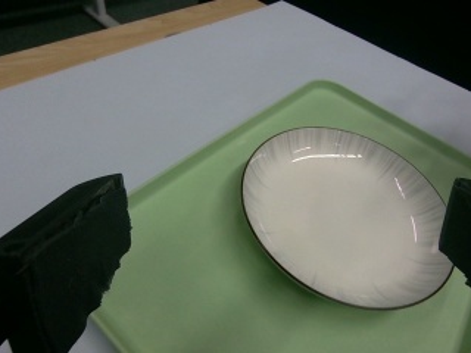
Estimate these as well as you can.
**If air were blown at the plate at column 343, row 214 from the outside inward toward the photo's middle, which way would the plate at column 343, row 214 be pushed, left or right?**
left

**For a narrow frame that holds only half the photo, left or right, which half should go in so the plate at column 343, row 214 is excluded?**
left

